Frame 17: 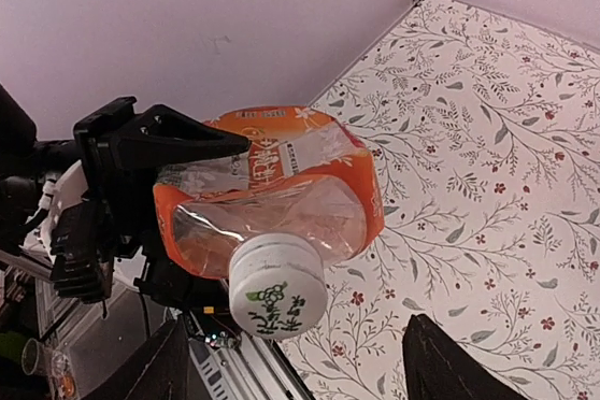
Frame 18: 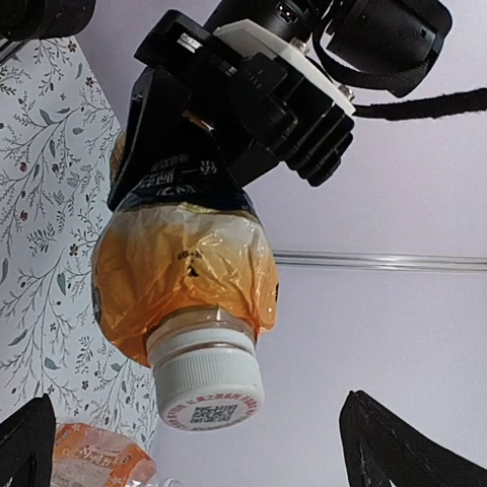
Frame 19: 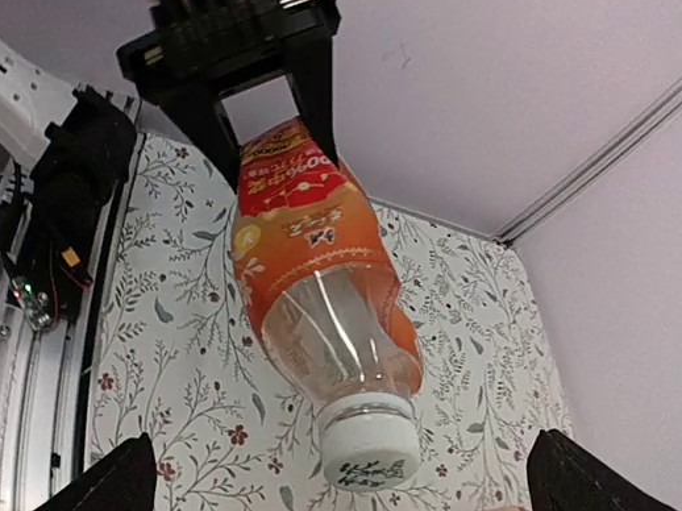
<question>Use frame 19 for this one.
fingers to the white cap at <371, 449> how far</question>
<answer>19 millimeters</answer>
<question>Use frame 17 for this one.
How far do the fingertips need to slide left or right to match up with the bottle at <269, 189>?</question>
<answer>10 millimeters to the left</answer>
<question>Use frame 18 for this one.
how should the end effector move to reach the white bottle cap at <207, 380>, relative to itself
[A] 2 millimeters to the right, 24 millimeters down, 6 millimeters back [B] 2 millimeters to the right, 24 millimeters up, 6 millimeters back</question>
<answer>B</answer>
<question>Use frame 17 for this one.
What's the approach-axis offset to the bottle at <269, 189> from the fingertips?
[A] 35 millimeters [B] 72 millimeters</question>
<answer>B</answer>
